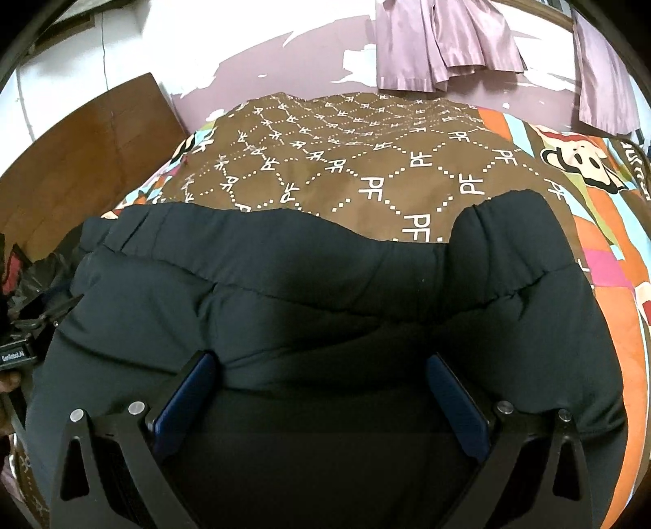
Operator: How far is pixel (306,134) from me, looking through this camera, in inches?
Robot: ~19.3 inches
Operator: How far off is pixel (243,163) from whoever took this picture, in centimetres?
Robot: ~35.1 centimetres
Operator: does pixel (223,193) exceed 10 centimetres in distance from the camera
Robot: yes
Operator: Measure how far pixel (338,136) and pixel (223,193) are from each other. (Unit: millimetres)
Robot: ~288 millimetres
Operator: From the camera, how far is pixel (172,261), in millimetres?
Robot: ~141 millimetres
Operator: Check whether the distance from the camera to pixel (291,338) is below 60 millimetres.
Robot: no
